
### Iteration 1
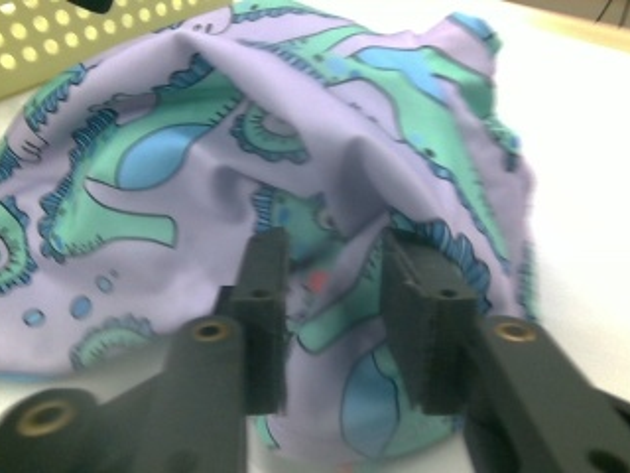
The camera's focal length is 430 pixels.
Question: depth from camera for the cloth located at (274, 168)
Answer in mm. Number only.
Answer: 107

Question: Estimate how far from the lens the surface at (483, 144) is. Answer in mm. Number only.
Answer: 106

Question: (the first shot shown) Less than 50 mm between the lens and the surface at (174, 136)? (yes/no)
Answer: No


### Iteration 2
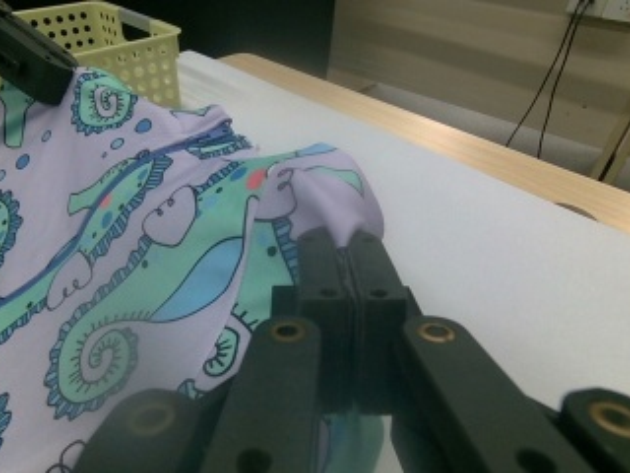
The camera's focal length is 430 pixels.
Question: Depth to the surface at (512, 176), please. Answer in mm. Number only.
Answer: 422

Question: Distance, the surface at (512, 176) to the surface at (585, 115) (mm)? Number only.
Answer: 1058

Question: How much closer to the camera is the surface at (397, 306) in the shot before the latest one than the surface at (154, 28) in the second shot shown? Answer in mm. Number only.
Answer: 371

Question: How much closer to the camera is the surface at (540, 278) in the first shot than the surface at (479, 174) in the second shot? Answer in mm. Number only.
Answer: 208


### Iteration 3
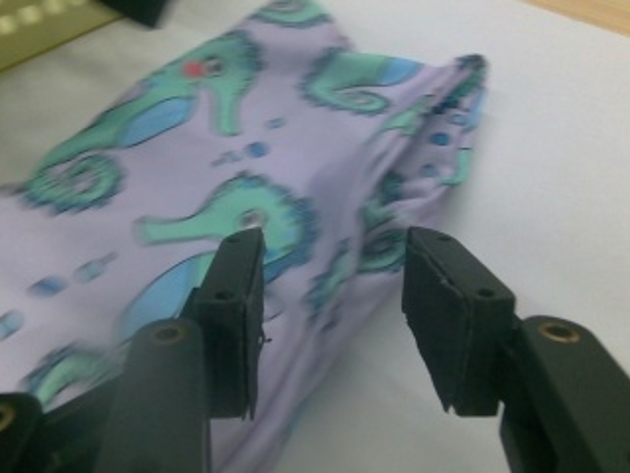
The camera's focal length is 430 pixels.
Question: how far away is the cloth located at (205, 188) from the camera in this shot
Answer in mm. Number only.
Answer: 172

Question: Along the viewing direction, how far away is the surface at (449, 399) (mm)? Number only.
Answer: 79

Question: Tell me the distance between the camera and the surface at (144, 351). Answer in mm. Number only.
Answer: 64

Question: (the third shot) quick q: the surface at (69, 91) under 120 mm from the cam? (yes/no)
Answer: No


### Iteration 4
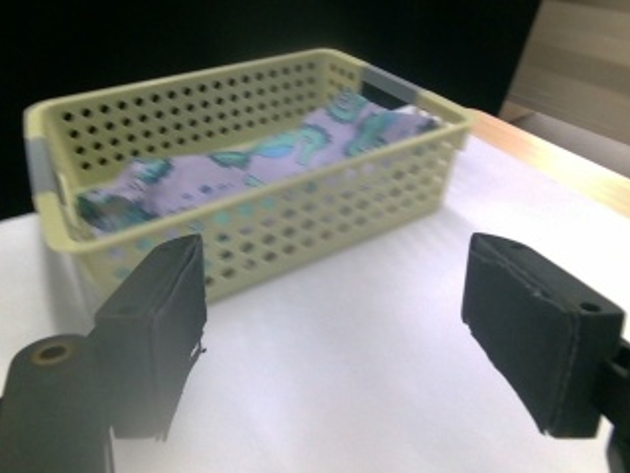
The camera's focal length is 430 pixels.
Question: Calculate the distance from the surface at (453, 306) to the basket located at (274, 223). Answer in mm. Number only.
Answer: 130

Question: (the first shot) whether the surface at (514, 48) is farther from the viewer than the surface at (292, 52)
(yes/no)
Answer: Yes

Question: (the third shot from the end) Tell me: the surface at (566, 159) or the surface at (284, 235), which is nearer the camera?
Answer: surface at (284, 235)

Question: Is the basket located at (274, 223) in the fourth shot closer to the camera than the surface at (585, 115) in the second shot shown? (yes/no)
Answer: Yes

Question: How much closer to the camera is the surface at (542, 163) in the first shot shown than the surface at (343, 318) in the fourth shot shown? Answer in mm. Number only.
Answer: 52

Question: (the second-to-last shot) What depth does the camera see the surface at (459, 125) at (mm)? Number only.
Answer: 192

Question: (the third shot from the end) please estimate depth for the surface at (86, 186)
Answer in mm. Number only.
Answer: 198

